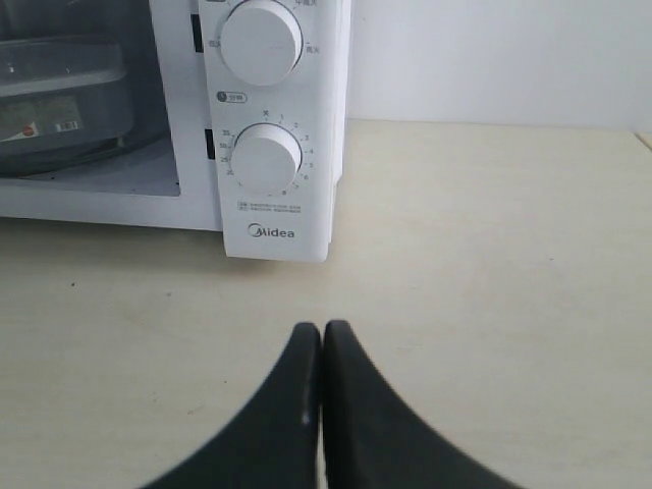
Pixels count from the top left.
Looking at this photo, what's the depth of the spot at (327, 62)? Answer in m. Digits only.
0.303
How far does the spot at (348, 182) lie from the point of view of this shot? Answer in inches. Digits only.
21.6
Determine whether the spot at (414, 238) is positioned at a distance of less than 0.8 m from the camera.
Yes
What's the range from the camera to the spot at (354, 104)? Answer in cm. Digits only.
67.2
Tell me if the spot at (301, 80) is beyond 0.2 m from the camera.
Yes
